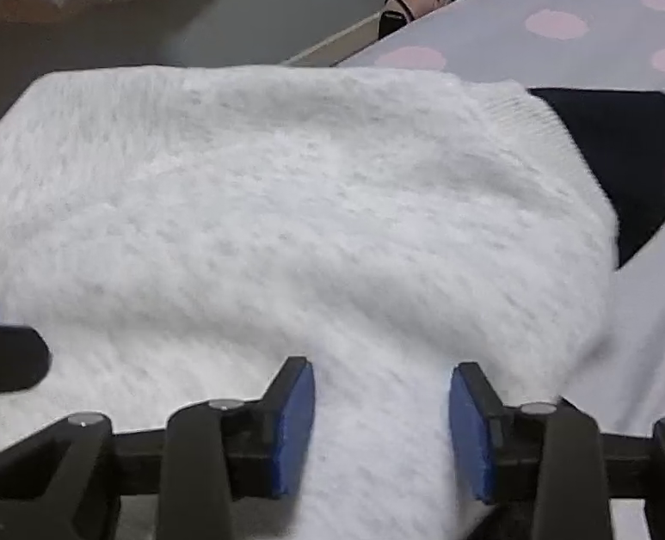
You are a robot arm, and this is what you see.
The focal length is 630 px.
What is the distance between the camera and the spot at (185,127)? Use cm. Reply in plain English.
The depth is 22.2 centimeters.
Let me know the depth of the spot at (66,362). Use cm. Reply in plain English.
Roughly 15.2 centimeters from the viewpoint.
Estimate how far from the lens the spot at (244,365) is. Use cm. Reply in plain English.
Its depth is about 14.2 centimeters.
